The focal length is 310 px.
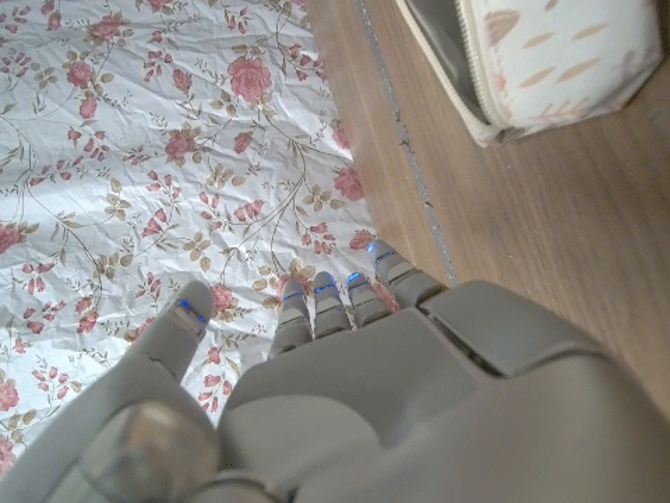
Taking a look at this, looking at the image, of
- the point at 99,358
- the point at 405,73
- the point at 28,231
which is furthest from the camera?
the point at 28,231

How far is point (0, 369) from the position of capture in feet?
1.61

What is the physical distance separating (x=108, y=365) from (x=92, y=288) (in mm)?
125

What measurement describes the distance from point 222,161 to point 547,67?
55.0cm

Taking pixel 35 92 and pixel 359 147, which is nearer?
pixel 359 147

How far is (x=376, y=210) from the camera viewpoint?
0.51 m

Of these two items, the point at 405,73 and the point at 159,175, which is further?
the point at 159,175

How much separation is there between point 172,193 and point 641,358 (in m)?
0.61

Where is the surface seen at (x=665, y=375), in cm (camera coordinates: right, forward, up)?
(12.5, 12.4, -4.3)

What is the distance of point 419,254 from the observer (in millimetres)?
365

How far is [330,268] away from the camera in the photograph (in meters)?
0.54

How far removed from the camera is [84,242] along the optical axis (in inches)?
21.41

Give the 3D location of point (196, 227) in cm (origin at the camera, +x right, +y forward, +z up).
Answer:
(-25.1, 55.1, 4.0)

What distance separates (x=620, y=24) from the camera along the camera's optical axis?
94mm

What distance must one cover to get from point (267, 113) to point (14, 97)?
19.27 inches

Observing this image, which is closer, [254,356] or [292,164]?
[254,356]

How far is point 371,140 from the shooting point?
1.377ft

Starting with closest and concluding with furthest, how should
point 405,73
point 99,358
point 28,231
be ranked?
point 405,73 → point 99,358 → point 28,231

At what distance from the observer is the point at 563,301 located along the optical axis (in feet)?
0.54

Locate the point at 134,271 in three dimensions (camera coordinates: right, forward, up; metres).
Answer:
(-0.353, 0.531, -0.033)

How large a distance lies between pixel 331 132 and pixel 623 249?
522 mm

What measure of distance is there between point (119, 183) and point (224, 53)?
0.30m

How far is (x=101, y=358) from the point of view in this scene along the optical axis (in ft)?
1.60
